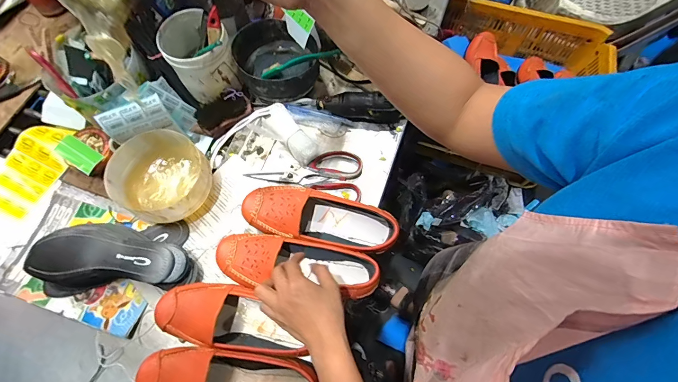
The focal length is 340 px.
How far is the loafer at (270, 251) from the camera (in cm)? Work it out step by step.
Edges: (215, 256), (380, 274)
Real size ≈ 25.5 cm
Apparent size = √((380 - 215)² + (274 - 256)²) = 166 px
Depth = focal length · real size / apparent size = 340 · 25.5 / 166 = 52.2 cm
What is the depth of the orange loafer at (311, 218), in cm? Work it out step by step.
Edges: (242, 202), (399, 234)
Real size ≈ 26.0 cm
Apparent size = √((399 - 242)² + (234 - 202)²) = 160 px
Depth = focal length · real size / apparent size = 340 · 26.0 / 160 = 55.2 cm
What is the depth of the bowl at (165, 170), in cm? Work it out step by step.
Edges: (103, 176), (212, 176)
Real size ≈ 18.7 cm
Apparent size = 212 - 103 = 109 px
Depth = focal length · real size / apparent size = 340 · 18.7 / 109 = 58.3 cm
